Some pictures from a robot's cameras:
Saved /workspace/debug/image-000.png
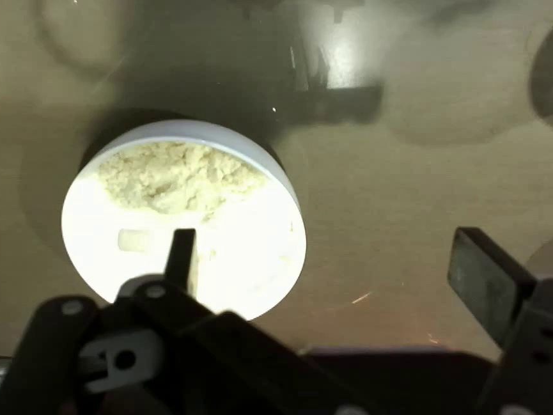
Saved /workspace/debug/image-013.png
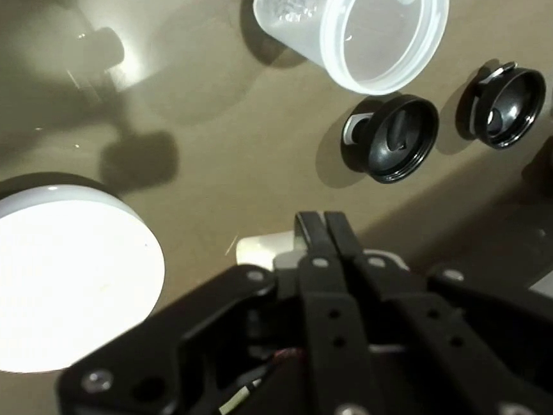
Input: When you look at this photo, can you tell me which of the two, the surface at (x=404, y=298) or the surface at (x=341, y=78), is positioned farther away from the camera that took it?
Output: surface at (x=341, y=78)
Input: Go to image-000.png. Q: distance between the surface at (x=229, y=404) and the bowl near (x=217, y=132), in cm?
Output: 21.7
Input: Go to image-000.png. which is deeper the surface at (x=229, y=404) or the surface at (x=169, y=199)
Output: surface at (x=169, y=199)
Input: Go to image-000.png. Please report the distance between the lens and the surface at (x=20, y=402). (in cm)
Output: 7.8
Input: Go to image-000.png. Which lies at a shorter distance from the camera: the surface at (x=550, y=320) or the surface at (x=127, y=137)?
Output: surface at (x=550, y=320)
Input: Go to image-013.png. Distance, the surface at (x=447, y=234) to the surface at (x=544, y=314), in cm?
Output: 65.7
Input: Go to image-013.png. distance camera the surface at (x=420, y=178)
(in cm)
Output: 62.8
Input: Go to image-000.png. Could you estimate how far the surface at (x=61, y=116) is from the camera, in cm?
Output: 33.2
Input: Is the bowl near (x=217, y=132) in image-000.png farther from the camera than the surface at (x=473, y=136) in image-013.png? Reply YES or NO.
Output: NO
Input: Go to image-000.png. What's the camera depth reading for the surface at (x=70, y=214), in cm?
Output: 29.8
